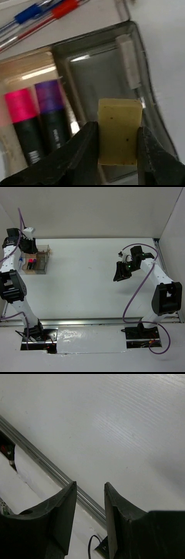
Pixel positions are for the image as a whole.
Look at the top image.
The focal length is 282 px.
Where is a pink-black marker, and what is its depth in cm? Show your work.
Position in the image: (23, 121)
Edges: (15, 130), (39, 122)
Size in pixels = sqrt((39 - 15)^2 + (130 - 122)^2) = 25 px
Physical size: about 2.6 cm
Distance from the camera = focal length * physical size / size in pixels = 282 * 2.6 / 25 = 29.3 cm
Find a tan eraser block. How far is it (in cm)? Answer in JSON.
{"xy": [118, 116], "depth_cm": 13.8}
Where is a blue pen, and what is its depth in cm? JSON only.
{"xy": [7, 28], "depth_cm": 30.3}
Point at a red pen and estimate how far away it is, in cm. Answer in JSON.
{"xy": [46, 18], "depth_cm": 30.1}
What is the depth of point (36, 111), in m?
0.30
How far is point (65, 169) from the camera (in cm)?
8.5
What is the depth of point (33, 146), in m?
0.29
